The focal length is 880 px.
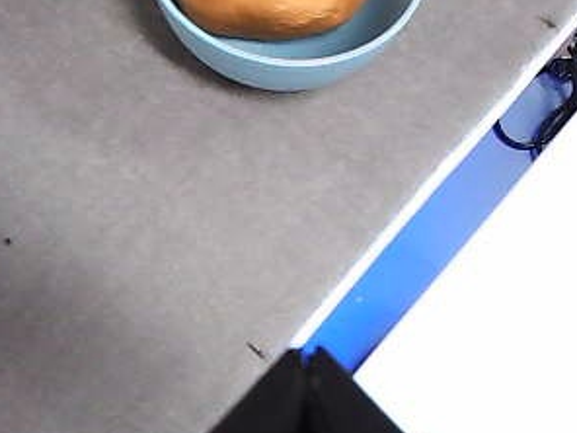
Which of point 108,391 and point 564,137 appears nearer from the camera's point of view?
point 108,391

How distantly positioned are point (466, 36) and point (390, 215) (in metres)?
0.104

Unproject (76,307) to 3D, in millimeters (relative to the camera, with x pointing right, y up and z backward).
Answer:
(-84, -36, -355)

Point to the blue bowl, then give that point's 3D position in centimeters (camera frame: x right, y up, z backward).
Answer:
(394, 2), at (4.6, 9.2, -37.8)

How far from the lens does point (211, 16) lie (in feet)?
1.241

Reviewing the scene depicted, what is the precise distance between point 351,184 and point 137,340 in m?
0.114

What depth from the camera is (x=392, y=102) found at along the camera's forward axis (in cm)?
40.6

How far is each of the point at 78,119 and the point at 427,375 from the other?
7.22 inches

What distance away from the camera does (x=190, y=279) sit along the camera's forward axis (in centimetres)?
36.4

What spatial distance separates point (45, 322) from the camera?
0.352 m

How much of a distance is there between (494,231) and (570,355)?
0.061 meters

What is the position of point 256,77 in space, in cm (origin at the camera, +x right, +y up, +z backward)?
(-1.3, 5.8, -36.4)

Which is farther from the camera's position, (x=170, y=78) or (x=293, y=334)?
(x=170, y=78)

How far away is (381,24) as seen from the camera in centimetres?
38.1

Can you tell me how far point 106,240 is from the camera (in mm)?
367

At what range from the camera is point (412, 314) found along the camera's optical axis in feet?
1.200

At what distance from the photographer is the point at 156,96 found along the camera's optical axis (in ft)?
1.292

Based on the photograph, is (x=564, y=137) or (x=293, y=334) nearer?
(x=293, y=334)
